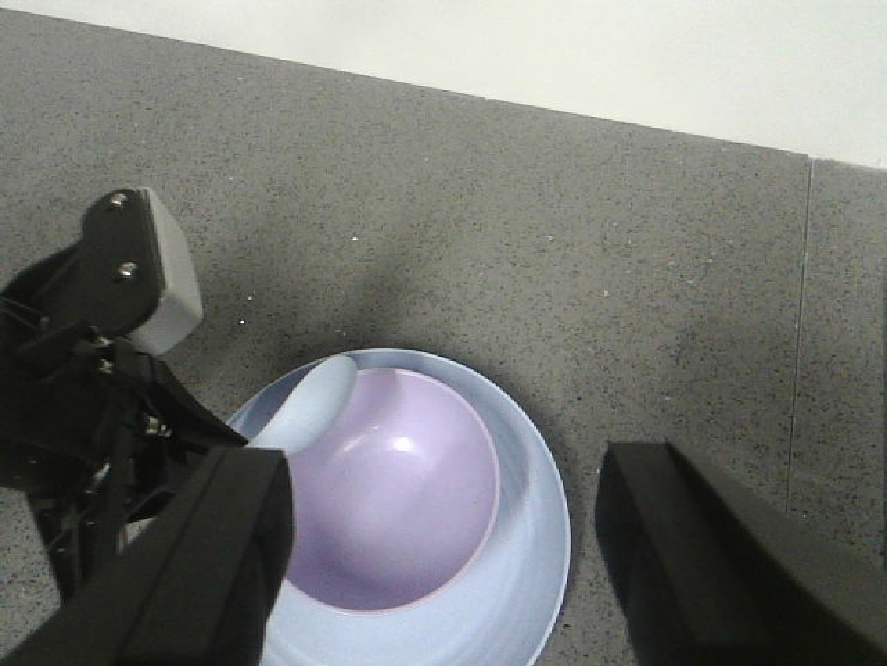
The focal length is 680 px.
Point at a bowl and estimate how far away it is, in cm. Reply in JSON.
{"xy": [395, 491], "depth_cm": 41.1}
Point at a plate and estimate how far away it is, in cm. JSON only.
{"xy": [494, 618], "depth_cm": 37.2}
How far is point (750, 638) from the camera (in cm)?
7.5
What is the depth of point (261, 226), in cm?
54.8
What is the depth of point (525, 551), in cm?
38.8
